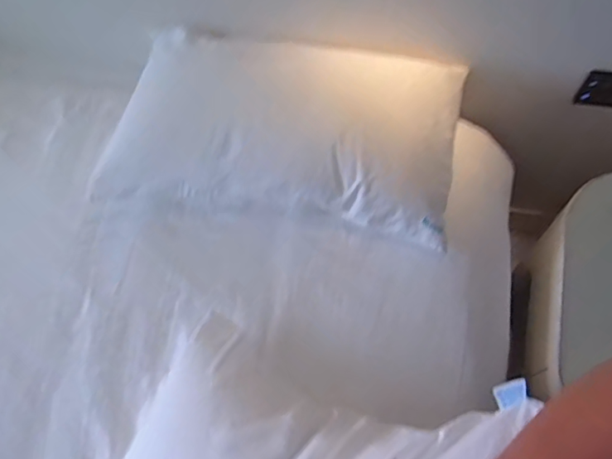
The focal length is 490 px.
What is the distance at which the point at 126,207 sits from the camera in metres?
1.03

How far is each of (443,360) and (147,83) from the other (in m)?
0.78

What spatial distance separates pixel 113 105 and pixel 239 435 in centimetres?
99.9

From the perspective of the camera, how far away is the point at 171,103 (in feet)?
3.17

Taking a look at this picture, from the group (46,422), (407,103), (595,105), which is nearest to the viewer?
(46,422)

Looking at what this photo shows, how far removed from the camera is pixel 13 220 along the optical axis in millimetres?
1119

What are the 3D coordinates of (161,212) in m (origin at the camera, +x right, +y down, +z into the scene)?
(-0.309, -0.036, 1.023)

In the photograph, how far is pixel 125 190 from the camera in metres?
1.02

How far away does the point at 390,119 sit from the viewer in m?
0.99

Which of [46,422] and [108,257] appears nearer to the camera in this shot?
[46,422]

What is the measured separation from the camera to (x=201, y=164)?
997 mm

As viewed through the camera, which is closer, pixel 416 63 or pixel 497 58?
pixel 416 63

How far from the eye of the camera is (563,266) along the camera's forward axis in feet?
3.15

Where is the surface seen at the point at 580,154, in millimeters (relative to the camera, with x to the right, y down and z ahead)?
(707, -193, 1289)

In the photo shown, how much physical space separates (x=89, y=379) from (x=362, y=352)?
1.701ft

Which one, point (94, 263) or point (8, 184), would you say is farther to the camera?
point (8, 184)

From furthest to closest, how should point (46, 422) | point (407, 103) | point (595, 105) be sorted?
point (595, 105), point (407, 103), point (46, 422)

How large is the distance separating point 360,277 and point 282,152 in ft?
0.95

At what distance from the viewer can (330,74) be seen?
1.03 metres

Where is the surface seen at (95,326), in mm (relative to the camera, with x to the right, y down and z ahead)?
(-419, 194, 950)

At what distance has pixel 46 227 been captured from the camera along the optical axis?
3.645 ft

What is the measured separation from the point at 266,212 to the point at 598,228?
25.76 inches

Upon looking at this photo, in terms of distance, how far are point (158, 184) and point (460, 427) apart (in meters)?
0.75
